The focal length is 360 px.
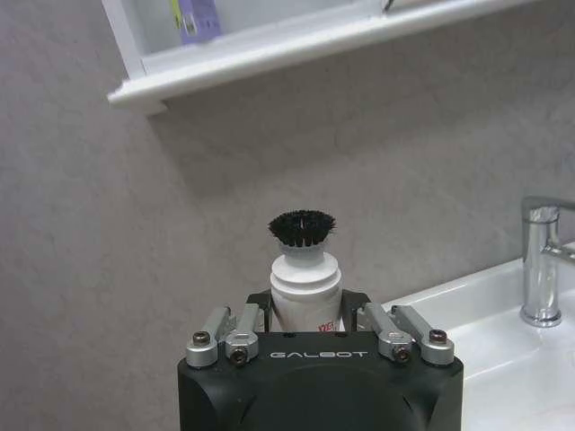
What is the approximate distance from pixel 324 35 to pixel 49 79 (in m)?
0.340

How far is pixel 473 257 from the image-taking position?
57.0 centimetres

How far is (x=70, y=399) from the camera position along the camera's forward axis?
20.81 inches

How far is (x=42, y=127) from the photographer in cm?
44.6

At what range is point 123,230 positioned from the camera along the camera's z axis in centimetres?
48.6

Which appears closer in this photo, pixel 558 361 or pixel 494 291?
pixel 558 361

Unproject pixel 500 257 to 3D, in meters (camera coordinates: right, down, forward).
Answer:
(0.349, 0.061, 0.577)

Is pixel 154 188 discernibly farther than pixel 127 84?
Yes

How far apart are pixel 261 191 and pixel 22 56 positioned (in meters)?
0.334

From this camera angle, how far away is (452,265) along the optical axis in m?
0.568

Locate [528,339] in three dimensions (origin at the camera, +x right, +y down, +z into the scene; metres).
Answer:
(0.342, 0.171, 0.499)

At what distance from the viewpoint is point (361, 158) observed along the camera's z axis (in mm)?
509

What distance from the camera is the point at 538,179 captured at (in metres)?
0.556

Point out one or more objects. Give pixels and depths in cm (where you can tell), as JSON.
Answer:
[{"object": "tap", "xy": [543, 260], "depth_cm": 48.5}, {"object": "black brush cap", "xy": [305, 269]}]

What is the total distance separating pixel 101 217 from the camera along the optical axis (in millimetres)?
478

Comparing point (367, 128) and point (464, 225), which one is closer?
point (367, 128)

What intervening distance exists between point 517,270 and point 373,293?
0.763 feet

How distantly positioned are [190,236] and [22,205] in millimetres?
219
